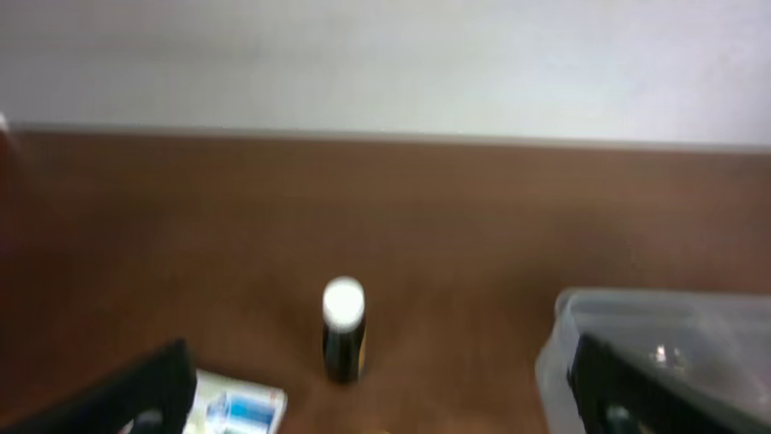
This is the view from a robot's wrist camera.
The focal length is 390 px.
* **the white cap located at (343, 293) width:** 29 mm
